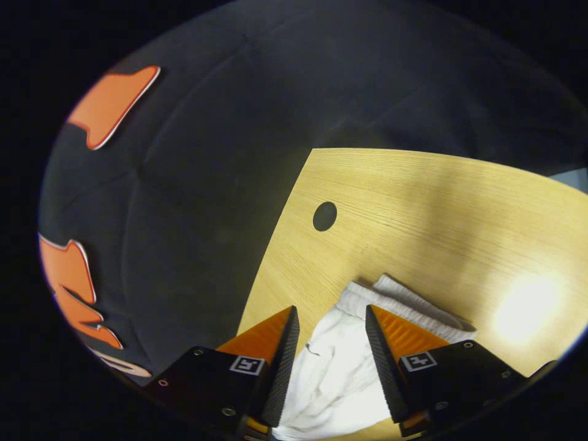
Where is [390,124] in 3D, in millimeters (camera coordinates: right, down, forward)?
(222, -269, 381)

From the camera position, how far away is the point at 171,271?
1.078ft

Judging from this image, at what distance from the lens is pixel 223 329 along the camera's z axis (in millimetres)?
443

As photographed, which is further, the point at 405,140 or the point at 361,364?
the point at 405,140

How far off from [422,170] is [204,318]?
1.838ft

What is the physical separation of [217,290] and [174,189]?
0.880 feet

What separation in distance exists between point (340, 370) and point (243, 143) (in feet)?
1.447

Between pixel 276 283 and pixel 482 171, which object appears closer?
pixel 482 171

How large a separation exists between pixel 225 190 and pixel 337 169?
0.700 ft

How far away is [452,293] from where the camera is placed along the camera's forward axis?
4.89 inches

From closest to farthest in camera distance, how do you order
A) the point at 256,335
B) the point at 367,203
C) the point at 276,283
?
1. the point at 256,335
2. the point at 367,203
3. the point at 276,283

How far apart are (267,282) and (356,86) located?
1.649ft

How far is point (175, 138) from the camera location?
0.263 m

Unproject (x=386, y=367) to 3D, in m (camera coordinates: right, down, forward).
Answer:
(0.040, 0.081, 0.061)

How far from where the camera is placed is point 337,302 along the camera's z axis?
0.210 metres

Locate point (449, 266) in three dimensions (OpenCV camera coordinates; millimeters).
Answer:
(145, 50, 138)

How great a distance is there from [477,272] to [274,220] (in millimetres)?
396

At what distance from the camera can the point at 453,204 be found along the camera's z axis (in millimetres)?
153

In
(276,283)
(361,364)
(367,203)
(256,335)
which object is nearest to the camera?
(256,335)

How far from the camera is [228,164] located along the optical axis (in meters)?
0.342

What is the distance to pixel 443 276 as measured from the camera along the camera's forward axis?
0.139m

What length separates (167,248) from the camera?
315mm
